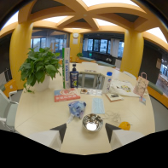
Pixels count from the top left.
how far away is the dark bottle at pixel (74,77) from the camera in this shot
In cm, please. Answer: 65.7
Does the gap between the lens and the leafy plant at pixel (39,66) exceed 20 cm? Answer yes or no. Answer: yes
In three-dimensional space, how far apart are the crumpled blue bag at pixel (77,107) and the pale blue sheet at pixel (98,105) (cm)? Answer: 19.0
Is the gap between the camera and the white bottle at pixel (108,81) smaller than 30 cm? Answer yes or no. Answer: no
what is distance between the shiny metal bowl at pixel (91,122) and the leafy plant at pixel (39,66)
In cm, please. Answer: 47.1
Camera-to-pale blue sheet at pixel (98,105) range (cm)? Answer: 53.4
